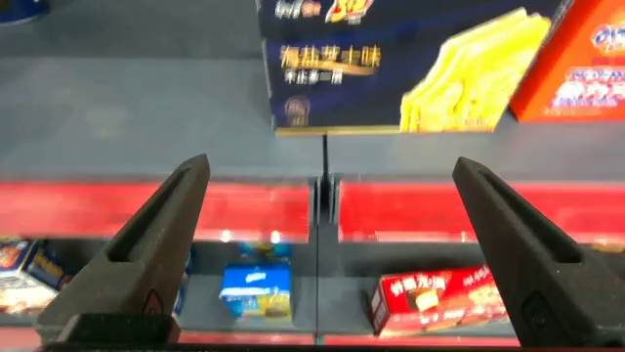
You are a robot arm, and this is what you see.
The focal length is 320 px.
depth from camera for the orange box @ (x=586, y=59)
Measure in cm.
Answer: It's 20.1 cm away.
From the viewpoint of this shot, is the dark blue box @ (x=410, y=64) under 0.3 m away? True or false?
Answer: True
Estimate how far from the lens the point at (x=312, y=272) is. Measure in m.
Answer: It's roughly 0.586 m from the lens.
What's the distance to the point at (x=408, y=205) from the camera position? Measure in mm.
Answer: Around 212 mm.
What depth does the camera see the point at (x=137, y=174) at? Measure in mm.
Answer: Somewhere near 216 mm.
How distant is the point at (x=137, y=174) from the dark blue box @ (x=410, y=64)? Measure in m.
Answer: I'd say 0.191 m.
